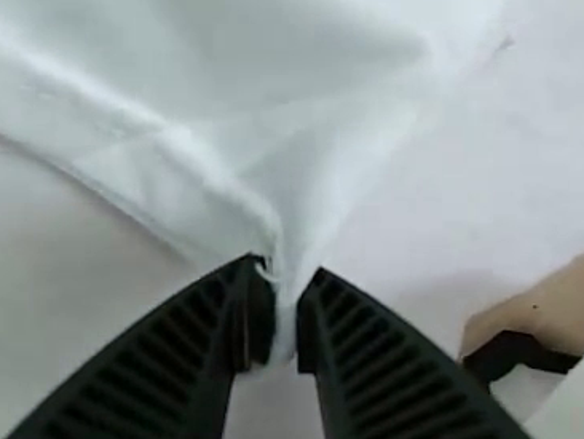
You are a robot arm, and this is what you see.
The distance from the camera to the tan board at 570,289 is 171 millimetres.
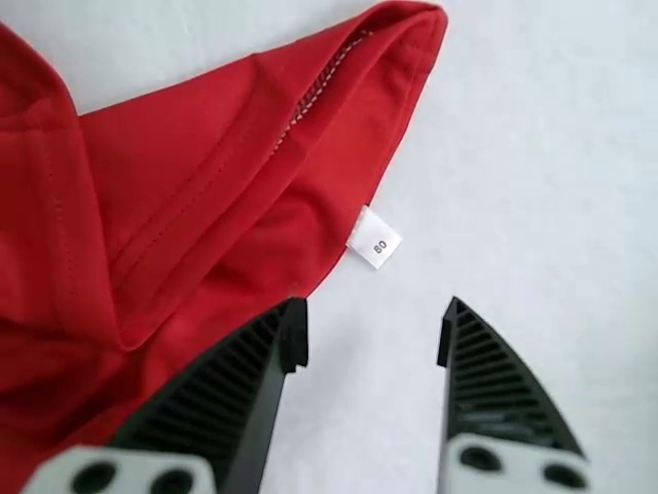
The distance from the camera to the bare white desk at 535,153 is 153 millimetres.
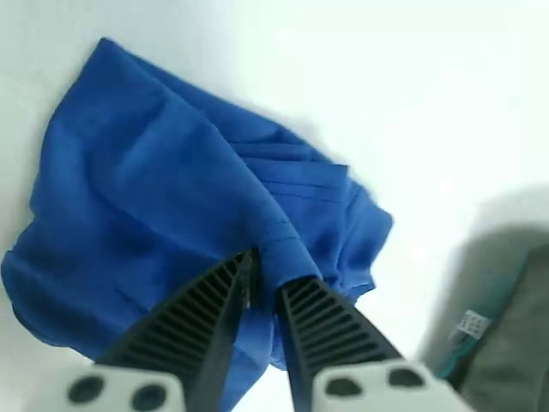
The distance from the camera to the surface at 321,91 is 197 millimetres.
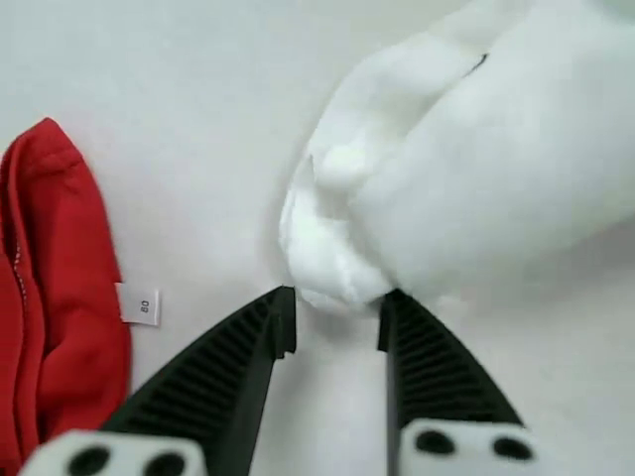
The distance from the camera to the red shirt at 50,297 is 172 millimetres.
